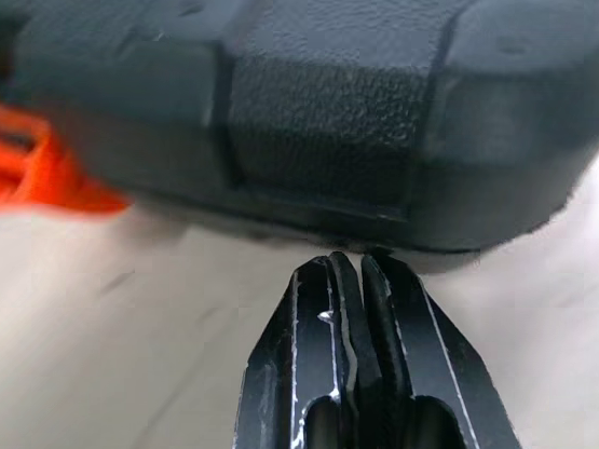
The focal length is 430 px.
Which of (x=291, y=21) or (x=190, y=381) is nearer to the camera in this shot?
(x=291, y=21)

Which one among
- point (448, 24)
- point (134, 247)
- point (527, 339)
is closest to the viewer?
point (448, 24)

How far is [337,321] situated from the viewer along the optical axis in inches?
2.71

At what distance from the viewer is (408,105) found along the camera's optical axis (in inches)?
2.47

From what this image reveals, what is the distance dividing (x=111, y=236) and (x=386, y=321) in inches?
3.88

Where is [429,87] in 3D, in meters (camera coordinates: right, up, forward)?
(0.019, 0.020, 0.062)

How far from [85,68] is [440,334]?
0.07 m

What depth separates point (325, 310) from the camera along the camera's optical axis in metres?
0.07

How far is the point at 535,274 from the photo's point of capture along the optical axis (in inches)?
4.24

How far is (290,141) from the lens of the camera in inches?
2.73

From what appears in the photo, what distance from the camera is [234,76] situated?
0.214 ft

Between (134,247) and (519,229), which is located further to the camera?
(134,247)

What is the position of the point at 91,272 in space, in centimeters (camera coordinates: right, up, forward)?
(-6.4, -1.5, 13.1)

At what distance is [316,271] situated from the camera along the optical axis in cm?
7.7

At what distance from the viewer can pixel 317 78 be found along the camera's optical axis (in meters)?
0.07

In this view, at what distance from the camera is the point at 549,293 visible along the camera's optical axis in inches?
4.18

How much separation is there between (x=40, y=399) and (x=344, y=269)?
99 mm

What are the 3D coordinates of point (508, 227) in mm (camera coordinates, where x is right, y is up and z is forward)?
(41, -1, 83)

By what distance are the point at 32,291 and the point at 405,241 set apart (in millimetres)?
115

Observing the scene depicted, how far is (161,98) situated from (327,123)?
0.03 metres

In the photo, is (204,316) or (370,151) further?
(204,316)

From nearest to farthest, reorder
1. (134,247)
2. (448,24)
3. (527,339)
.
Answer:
(448,24) < (527,339) < (134,247)

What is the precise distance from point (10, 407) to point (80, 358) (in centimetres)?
2.2
